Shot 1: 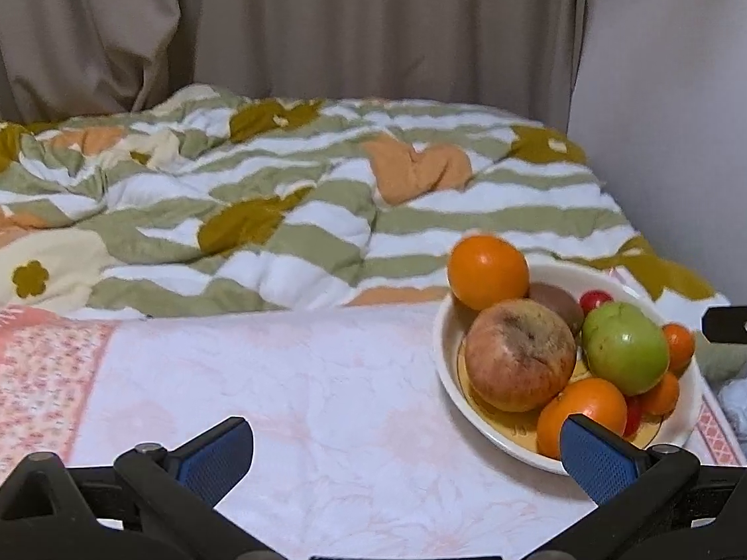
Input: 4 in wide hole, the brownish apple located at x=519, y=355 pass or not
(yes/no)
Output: Yes.
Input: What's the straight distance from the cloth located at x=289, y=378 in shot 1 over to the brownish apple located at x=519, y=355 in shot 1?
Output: 6.3 in.
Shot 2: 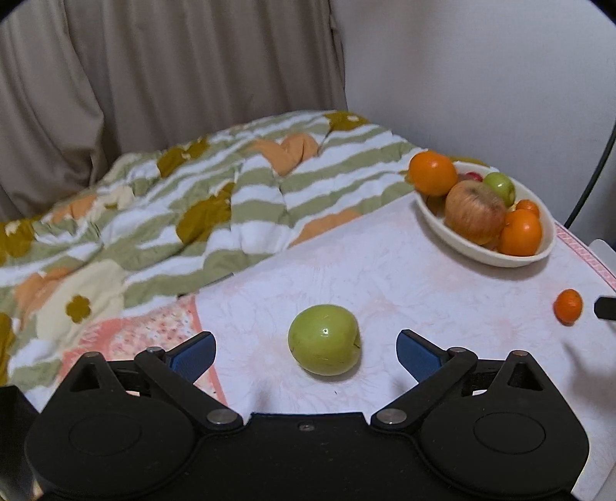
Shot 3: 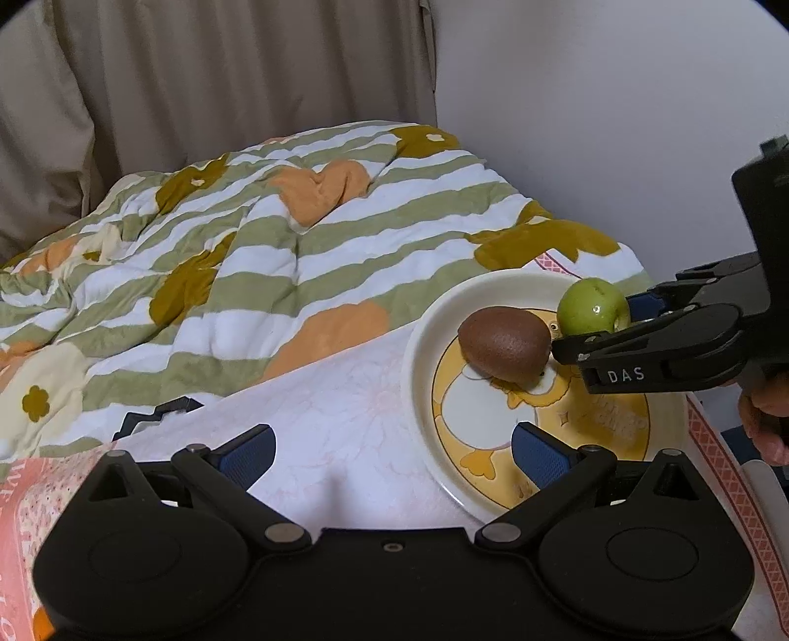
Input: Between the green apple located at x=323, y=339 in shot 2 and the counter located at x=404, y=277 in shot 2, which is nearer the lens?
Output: The green apple.
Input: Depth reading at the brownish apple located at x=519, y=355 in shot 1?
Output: 11.2 in.
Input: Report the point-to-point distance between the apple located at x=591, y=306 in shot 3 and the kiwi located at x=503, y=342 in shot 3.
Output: 2.5 in.
